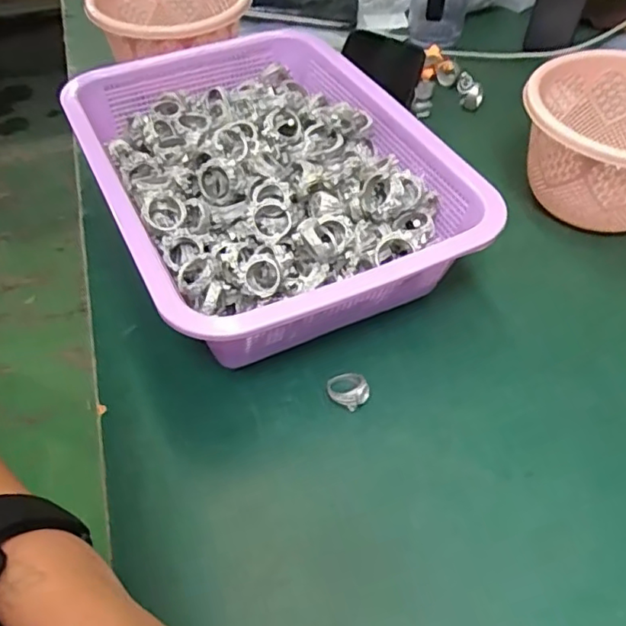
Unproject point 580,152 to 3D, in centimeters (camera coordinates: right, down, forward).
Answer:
(18.6, -11.1, 42.3)

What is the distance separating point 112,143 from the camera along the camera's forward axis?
17.71 inches

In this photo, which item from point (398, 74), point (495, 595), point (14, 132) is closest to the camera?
point (495, 595)

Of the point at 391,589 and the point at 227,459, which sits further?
the point at 227,459

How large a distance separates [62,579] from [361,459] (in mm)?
181

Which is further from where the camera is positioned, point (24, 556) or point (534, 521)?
point (534, 521)

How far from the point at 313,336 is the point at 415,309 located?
0.081 meters

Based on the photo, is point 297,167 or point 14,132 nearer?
point 297,167

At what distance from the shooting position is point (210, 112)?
48.9 centimetres

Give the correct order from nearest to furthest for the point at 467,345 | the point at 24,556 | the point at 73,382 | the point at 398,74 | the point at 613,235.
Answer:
the point at 24,556, the point at 467,345, the point at 613,235, the point at 398,74, the point at 73,382

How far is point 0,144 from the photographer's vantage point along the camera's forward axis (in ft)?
6.378

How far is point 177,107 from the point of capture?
470mm

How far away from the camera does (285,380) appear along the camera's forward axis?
0.379 metres

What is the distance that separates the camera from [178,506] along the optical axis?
1.087 feet

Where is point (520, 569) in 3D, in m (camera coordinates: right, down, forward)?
(0.108, 0.133, 0.305)

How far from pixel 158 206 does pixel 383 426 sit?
20.2 centimetres

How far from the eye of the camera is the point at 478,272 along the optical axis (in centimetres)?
45.0

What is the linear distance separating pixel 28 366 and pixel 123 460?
113.6cm

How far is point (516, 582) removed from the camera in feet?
0.986

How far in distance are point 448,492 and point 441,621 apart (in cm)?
6.9

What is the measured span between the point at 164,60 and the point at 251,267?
0.811 feet

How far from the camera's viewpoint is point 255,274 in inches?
14.26

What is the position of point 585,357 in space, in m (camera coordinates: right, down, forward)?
(0.183, 0.031, 0.402)
